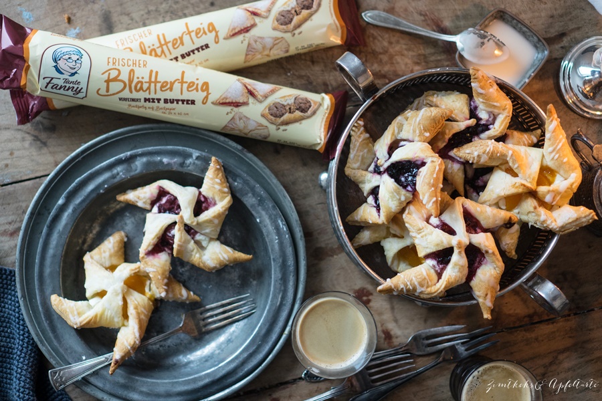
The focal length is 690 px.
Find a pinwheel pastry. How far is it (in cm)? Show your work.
Pixel: (116, 297)
Edge pixels: (104, 242), (129, 355)
Size in the image = √((129 − 104)² + (355 − 242)²) = 116 px
Real size ≈ 9.1 cm
Distance = focal length × real size / size in the image = 690 × 9.1 / 116 = 54.1 cm
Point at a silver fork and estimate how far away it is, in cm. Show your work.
Pixel: (186, 326)
Edge pixels: (50, 382), (253, 300)
Size in the image = √((253 − 50)² + (382 − 300)²) = 219 px
Real size ≈ 18.0 cm
Distance = focal length × real size / size in the image = 690 × 18.0 / 219 = 56.7 cm
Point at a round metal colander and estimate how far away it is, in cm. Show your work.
Pixel: (377, 125)
Edge pixels: (337, 63), (552, 311)
Size in the image = √((552 − 337)² + (311 − 63)²) = 328 px
Real size ≈ 25.9 cm
Distance = focal length × real size / size in the image = 690 × 25.9 / 328 = 54.5 cm
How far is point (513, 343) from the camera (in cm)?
59.6
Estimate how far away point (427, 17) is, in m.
0.591
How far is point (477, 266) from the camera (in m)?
0.512
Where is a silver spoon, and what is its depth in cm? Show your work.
Pixel: (463, 41)
Edge pixels: (362, 14), (509, 54)
Size in the image = √((509 − 362)² + (54 − 14)²) = 152 px
Real size ≈ 12.7 cm
Distance = focal length × real size / size in the image = 690 × 12.7 / 152 = 57.7 cm
